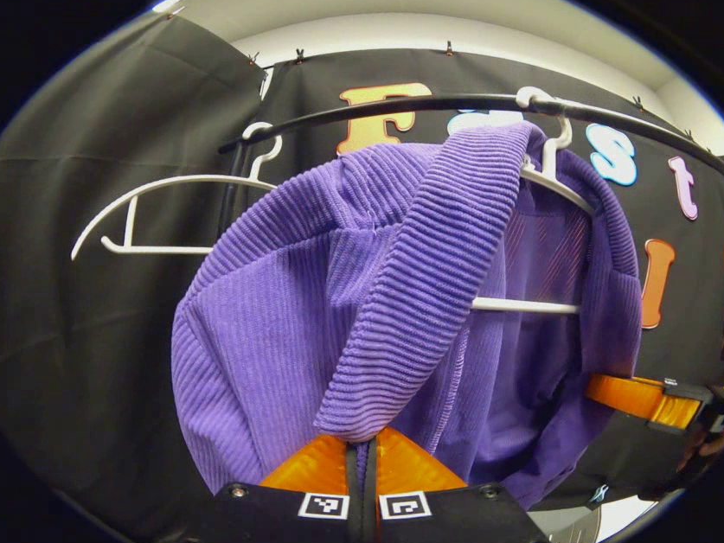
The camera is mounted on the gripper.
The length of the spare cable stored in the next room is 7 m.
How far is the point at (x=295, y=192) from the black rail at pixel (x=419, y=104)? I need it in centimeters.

16.6 cm

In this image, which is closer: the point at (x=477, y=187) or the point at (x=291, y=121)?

The point at (x=477, y=187)

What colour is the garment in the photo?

Purple.

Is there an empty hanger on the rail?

Yes, there is.

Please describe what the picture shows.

A gripper with orange fingers holds the edge of a purple ribbed garment that hangs from a black rail, beside an empty white hanger and in front of a black backdrop decorated with colourful letters.

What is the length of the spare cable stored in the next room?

The spare cable is 7 m long.

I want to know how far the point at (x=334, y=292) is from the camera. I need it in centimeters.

10.9 cm

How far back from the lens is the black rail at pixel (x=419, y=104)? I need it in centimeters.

18.9 cm

